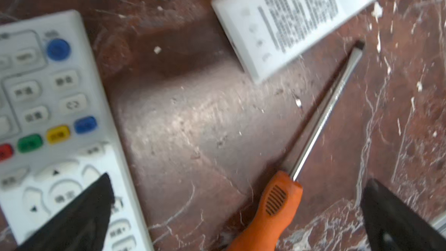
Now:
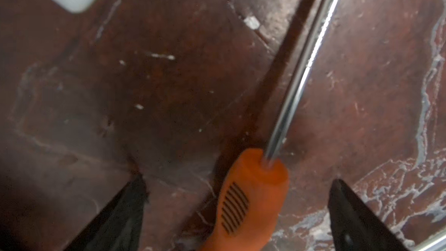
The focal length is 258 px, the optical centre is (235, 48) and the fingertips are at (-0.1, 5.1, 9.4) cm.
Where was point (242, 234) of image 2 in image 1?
[279, 215]
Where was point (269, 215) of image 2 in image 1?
[293, 205]
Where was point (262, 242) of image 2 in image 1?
[283, 229]
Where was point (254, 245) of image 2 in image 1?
[280, 229]
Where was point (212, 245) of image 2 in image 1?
[256, 224]
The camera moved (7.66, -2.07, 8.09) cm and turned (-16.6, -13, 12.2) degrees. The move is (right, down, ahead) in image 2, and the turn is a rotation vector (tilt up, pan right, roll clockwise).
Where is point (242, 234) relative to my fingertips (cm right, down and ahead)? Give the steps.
Match in image 1: (279, 215)
Lens distortion: small
Without the rotation = (279, 215) rotated by (16.6, 13, -12.2) degrees = (359, 114)
Shift in y = 114 - 234 = -120 px
Pixels from centre = 114 - 48 = 66 px
Depth = (focal length * move down - pixels from centre * move ahead) / shift = (258 * (-2.07) - 66 * 8.09) / (-120) = (-534.06 - 533.94) / (-120) = -1068 / (-120) = 8.9 cm
Right of the camera ~ 0.2 cm
Down from the camera ~ 6.0 cm
From the fingertips = (right, down, depth) - fingertips = (0.2, 6.0, 8.9) - (-0.1, 5.1, 9.4) = (0.3, 0.9, -0.5) cm
Is that point where the fingertips would close? yes
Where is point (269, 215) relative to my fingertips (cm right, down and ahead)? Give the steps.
Match in image 1: (293, 205)
Lens distortion: small
Without the rotation = (293, 205) rotated by (16.6, 13, -12.2) degrees = (372, 104)
Shift in y = 104 - 215 = -111 px
Pixels from centre = 104 - 48 = 56 px
Depth = (focal length * move down - pixels from centre * move ahead) / shift = (258 * (-2.07) - 56 * 8.09) / (-111) = (-534.06 - 453.04) / (-111) = -987.1 / (-111) = 8.9 cm
Right of the camera ~ 1.2 cm
Down from the camera ~ 5.4 cm
From the fingertips = (right, down, depth) - fingertips = (1.2, 5.4, 8.9) - (-0.1, 5.1, 9.4) = (1.3, 0.3, -0.5) cm
Is that point where the fingertips would close? yes
